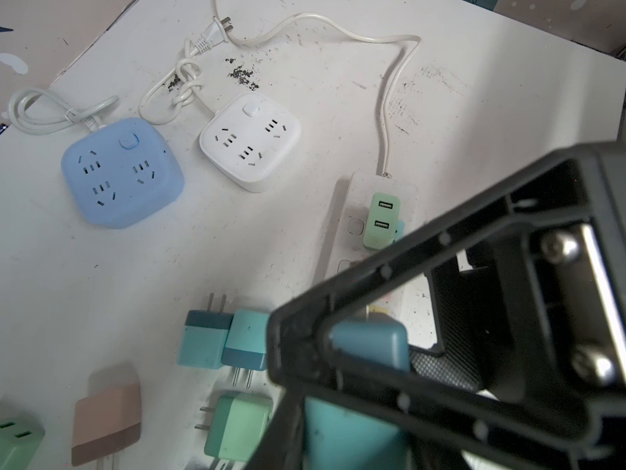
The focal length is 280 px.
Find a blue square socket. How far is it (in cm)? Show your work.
Pixel: (121, 172)
Endpoints: (100, 129), (144, 217)
Size in pixels = √((144 − 100)² + (217 − 129)²) = 98 px
Real size ≈ 10.3 cm
Depth = focal length × real size ÷ size in pixels = 280 × 10.3 ÷ 98 = 29.4 cm
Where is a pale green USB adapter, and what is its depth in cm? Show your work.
Pixel: (385, 204)
Endpoints: (367, 219), (397, 226)
Size in pixels = √((397 − 367)² + (226 − 219)²) = 31 px
Real size ≈ 2.6 cm
Depth = focal length × real size ÷ size in pixels = 280 × 2.6 ÷ 31 = 23.5 cm
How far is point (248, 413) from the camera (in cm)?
24.1
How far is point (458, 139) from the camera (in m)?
0.36
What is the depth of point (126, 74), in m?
0.38
